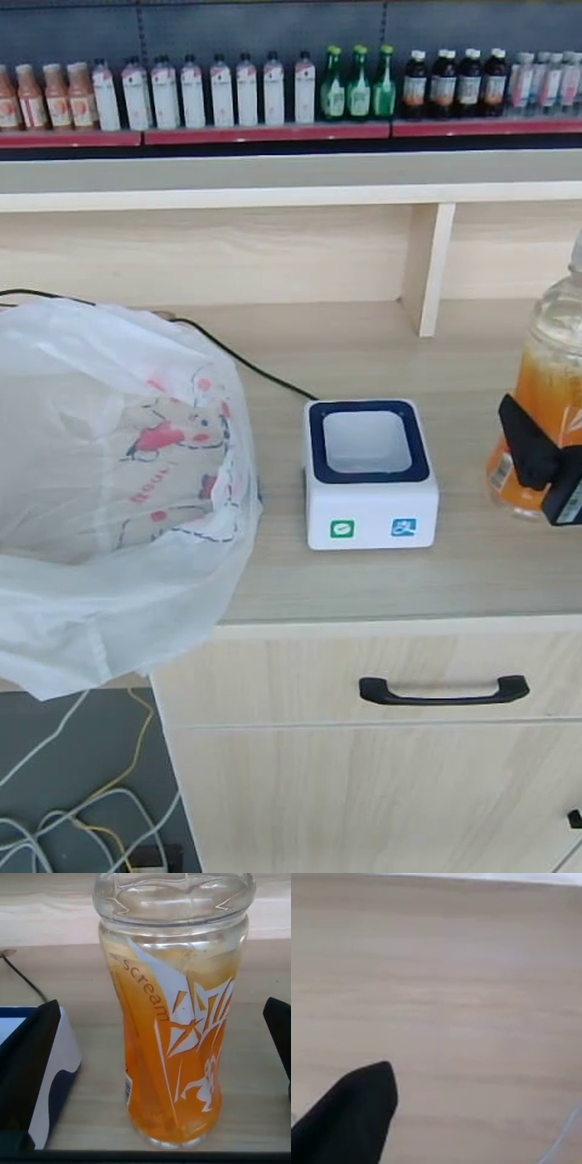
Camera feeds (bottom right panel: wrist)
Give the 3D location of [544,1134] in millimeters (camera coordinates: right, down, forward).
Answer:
(205, 221, 1189)

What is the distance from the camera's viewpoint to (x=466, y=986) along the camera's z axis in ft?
3.341

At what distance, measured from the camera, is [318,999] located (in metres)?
1.097

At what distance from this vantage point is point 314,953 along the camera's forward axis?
1044mm

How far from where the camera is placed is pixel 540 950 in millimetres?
946

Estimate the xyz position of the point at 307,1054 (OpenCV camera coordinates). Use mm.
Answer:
(-214, 68, 1182)

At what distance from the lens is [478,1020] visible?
1.054 meters

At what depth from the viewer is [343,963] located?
1043 millimetres

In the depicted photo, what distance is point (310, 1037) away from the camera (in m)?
1.153

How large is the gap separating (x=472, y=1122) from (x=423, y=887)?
0.474 m

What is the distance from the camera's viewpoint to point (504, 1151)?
1.245m

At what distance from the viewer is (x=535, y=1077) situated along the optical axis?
110.5 centimetres

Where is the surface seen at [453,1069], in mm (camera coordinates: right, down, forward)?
(33, 91, 1133)
